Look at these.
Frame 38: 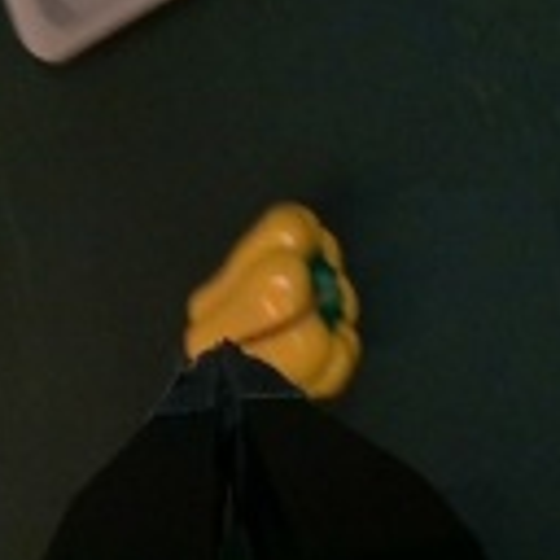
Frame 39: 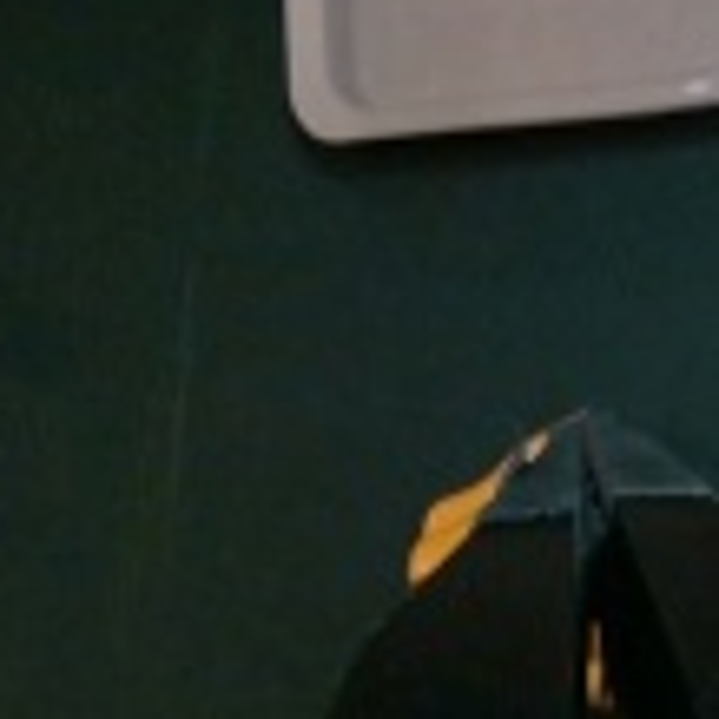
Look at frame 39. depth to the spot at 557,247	12 in
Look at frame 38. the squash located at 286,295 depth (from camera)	9 in
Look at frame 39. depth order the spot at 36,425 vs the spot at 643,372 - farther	The spot at 36,425
